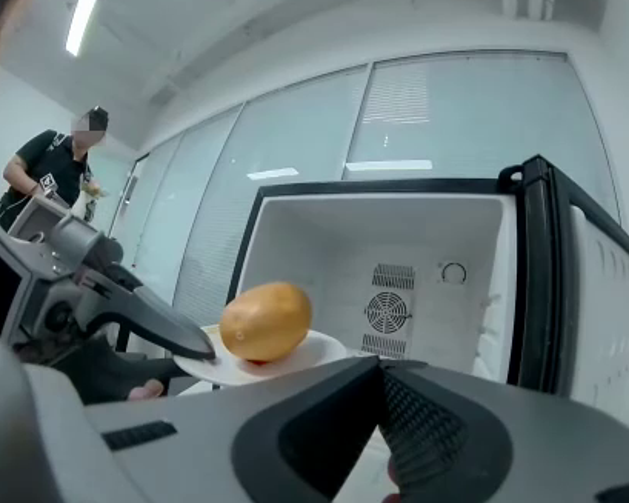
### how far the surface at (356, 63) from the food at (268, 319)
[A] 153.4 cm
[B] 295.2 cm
A

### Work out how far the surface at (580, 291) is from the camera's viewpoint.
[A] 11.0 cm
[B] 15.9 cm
A

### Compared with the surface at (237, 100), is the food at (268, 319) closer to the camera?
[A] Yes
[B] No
A

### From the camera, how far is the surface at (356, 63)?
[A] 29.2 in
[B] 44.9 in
B

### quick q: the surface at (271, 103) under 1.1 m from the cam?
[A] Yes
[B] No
B

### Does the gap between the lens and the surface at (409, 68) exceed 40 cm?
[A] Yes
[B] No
A

